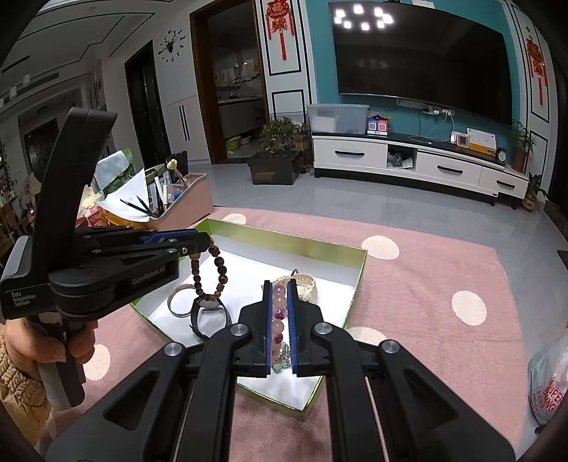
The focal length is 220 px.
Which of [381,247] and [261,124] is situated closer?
[381,247]

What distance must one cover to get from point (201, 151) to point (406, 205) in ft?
8.064

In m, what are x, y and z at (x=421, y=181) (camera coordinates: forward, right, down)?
(1.448, 1.121, -0.395)

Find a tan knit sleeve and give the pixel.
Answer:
[17,383]

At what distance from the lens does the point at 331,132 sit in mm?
1571

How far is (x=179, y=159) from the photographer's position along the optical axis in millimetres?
495

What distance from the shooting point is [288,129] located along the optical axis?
1775 millimetres

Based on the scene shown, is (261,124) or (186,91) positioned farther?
(261,124)

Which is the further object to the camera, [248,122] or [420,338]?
[248,122]

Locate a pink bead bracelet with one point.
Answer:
(279,302)

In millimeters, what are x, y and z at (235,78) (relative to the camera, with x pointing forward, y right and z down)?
(3354, -870, -2889)

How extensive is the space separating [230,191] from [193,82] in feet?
5.211

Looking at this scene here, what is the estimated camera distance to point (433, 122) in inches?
53.67

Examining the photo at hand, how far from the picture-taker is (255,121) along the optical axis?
346.1cm

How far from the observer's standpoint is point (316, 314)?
88mm

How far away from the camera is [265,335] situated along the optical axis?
0.075 m

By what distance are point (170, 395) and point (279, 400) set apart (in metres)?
0.195

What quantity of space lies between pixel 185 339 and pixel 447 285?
0.403m

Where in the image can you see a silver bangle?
(181, 302)

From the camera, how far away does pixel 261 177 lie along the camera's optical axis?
181.5 cm
